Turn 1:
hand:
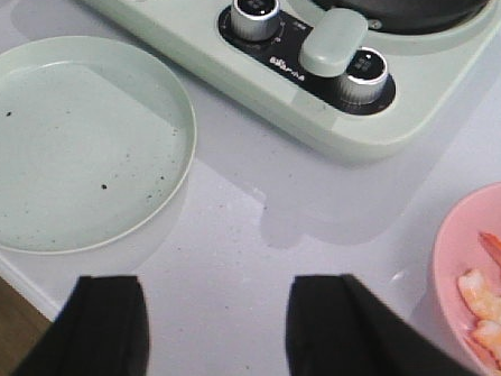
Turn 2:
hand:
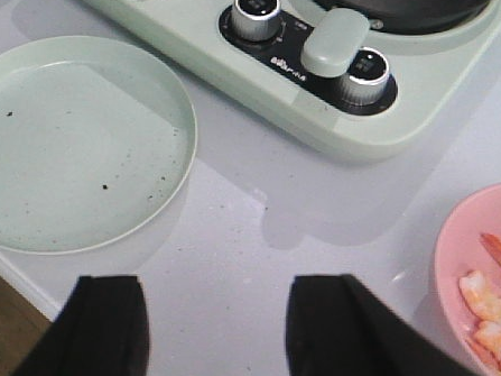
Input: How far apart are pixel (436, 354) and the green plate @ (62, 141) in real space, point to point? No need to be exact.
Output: 35 centimeters
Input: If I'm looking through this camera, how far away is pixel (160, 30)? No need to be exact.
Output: 39 centimeters
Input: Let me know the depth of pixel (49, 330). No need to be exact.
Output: 10 centimeters
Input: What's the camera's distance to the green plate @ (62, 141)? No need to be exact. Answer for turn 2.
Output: 39 centimeters
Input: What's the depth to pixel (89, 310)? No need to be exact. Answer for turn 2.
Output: 11 centimeters
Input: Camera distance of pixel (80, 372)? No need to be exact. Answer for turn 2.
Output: 9 centimeters
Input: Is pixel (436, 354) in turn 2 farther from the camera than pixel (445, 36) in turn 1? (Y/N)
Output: N
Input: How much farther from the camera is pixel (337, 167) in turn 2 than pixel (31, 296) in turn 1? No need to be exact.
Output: 7 centimeters
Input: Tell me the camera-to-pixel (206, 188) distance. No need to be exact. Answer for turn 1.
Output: 39 centimeters
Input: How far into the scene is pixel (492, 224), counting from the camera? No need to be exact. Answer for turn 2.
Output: 36 centimeters
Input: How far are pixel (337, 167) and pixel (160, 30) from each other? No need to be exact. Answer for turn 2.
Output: 16 centimeters
